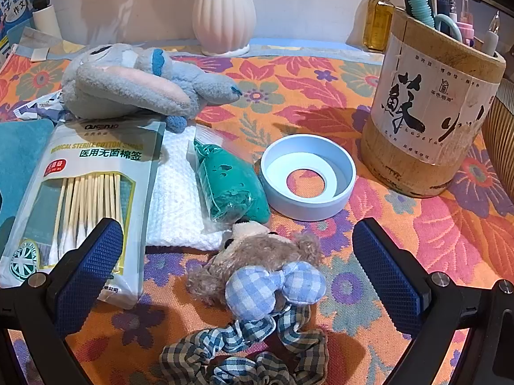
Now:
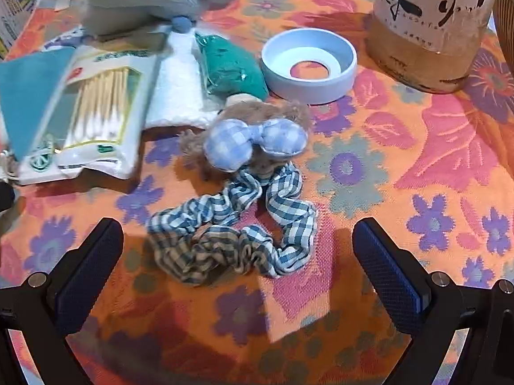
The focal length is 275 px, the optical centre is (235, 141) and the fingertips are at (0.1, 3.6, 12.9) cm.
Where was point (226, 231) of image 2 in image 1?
[243, 364]
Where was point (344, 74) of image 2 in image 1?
[346, 193]
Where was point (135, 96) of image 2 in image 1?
[130, 210]
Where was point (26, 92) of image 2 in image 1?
out of view
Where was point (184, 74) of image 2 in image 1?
[182, 187]
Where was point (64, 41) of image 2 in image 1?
[41, 110]
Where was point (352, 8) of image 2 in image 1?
[341, 102]
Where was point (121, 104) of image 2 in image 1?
[115, 217]
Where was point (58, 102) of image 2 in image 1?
[38, 196]
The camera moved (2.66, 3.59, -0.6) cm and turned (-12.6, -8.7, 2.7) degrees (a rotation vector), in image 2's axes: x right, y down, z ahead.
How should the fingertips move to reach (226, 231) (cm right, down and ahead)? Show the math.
In image 1: (243, 364)
Lens distortion: significant, but it mostly cancels in the depth
Without the rotation = (243, 364) rotated by (12.6, 8.7, -2.7) degrees = (290, 279)
Shift in x = 290 − 226 = 64 px
Pixels from centre = 290 − 235 = 55 px
Depth = (focal length × move right − pixels from centre × move ahead) / shift = (275 × 2.66 − 55 × (-0.6)) / 64 = (731.5 − (-33)) / 64 = 764.5 / 64 = 11.9 cm
Right of the camera ≈ -0.4 cm
Down from the camera ≈ 4.1 cm
Offset = (right, down, depth) − fingertips = (-0.4, 4.1, 11.9) − (0.1, 3.6, 12.9) = (-0.5, 0.5, -1.0) cm
Would closing now pinch that exact spot? yes
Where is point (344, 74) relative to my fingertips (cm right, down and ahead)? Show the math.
In image 1: (346, 193)
Lens distortion: small
Without the rotation = (346, 193) rotated by (12.6, 8.7, -2.7) degrees = (397, 127)
Shift in x = 397 − 344 = 53 px
Pixels from centre = 397 − 235 = 162 px
Depth = (focal length × move right − pixels from centre × move ahead) / shift = (275 × 2.66 − 162 × (-0.6)) / 53 = (731.5 − (-97.2)) / 53 = 828.7 / 53 = 15.6 cm
Right of the camera ≈ 6.7 cm
Down from the camera ≈ -4.1 cm
Offset = (right, down, depth) − fingertips = (6.7, -4.1, 15.6) − (0.1, 3.6, 12.9) = (6.6, -7.7, 2.7) cm
Would closing now pinch that exact spot? no
